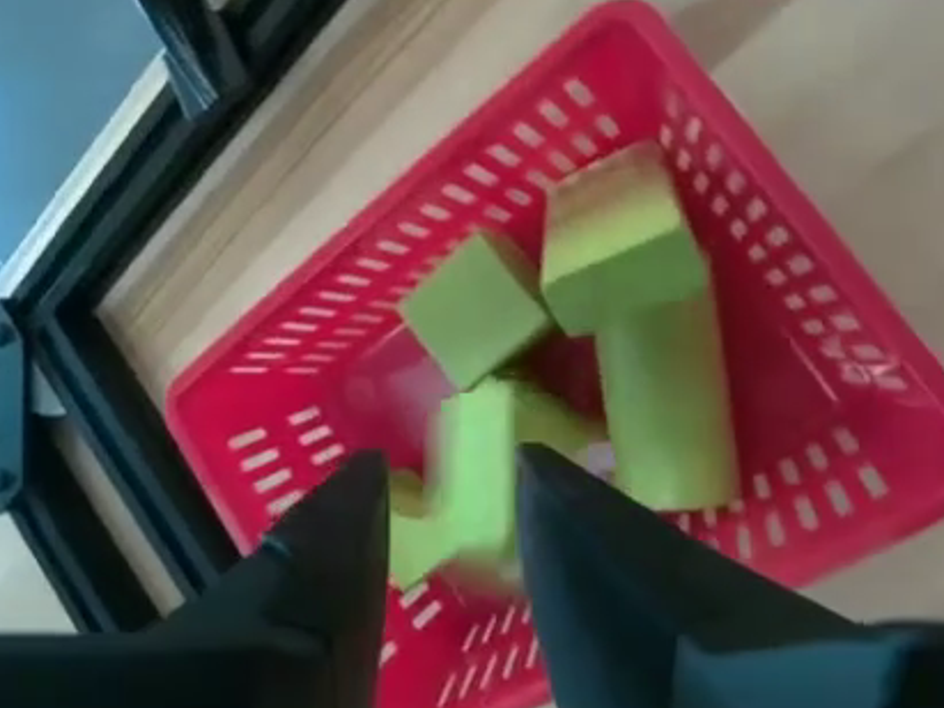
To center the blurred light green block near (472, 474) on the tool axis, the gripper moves 1 cm right and 3 cm down.
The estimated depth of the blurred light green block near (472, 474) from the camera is 18 cm.
